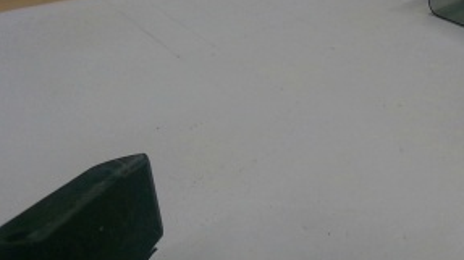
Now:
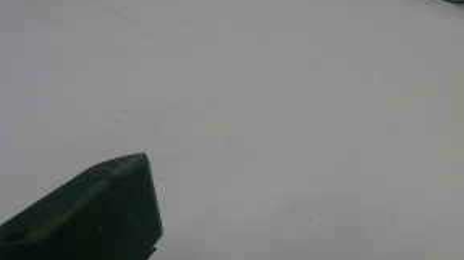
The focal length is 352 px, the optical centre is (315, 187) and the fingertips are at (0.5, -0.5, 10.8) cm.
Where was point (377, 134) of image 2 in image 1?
[391, 155]
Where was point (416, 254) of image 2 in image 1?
out of view
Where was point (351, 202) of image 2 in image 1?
[367, 219]
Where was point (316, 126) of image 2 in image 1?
[333, 146]
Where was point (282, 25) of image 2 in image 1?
[301, 47]
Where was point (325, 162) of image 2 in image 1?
[342, 180]
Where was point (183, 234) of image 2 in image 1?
[215, 246]
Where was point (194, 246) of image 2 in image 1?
[224, 256]
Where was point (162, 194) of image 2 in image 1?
[193, 207]
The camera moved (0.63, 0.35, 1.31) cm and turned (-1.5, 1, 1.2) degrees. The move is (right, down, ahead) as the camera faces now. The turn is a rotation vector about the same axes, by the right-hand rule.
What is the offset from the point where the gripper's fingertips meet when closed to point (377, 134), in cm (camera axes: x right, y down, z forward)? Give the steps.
Same point in image 1: (391, 155)
Lens distortion: small
Without the rotation = (391, 155) rotated by (1.5, -1, -1.2) degrees = (384, 144)
Disparity in y = 144 − 134 = 10 px
Pixels from centre = 144 − 187 = -43 px
Depth = (focal length × move down − pixels from centre × move ahead) ÷ disparity = (352 × 0.35 − (-43) × 1.31) ÷ 10 = (123.2 − (-56.33)) ÷ 10 = 179.53 ÷ 10 = 18.0 cm
Right of the camera = (x − centre x) × depth ÷ focal length = (377 − 315) × 18.0 ÷ 352 = 3.2 cm
Down from the camera = (y − centre y) × depth ÷ focal length = (134 − 187) × 18.0 ÷ 352 = -2.7 cm
Offset = (right, down, depth) − fingertips = (3.2, -2.7, 18.0) − (0.5, -0.5, 10.8) = (2.7, -2.2, 7.2) cm
Would closing now pinch that exact spot? no
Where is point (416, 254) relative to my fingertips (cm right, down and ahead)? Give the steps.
Same point in image 1: out of view, so can't triangulate
Depth by eye ≈ 13.9 cm
Right of the camera = (x − centre x) × depth ÷ focal length = (416 − 315) × 13.9 ÷ 352 = 4.0 cm
Down from the camera = (y − centre y) × depth ÷ focal length = (254 − 187) × 13.9 ÷ 352 = 2.6 cm
Offset = (right, down, depth) − fingertips = (4.0, 2.6, 13.9) − (0.5, -0.5, 10.8) = (3.5, 3.1, 3.1) cm
Would closing now pinch that exact spot? no
